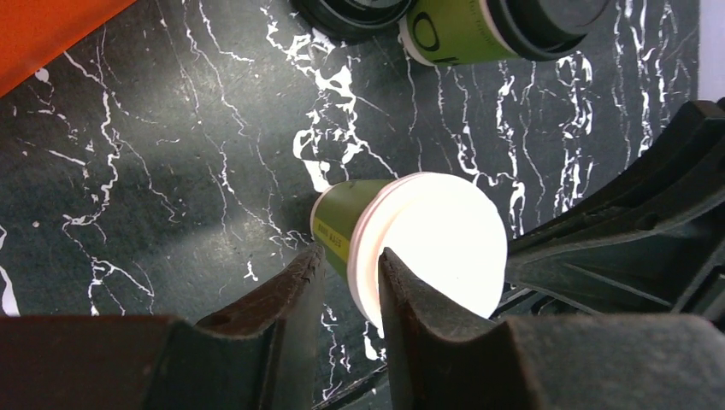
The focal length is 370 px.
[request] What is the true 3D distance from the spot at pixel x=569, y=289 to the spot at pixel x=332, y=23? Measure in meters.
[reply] around 0.213 meters
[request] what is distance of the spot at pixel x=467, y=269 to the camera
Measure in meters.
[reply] around 0.188 meters
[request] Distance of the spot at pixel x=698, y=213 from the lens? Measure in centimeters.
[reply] around 14.0 centimeters
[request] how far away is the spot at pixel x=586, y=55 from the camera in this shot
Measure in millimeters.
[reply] around 374 millimeters
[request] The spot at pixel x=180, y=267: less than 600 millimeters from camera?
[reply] yes
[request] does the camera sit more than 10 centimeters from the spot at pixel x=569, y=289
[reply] yes
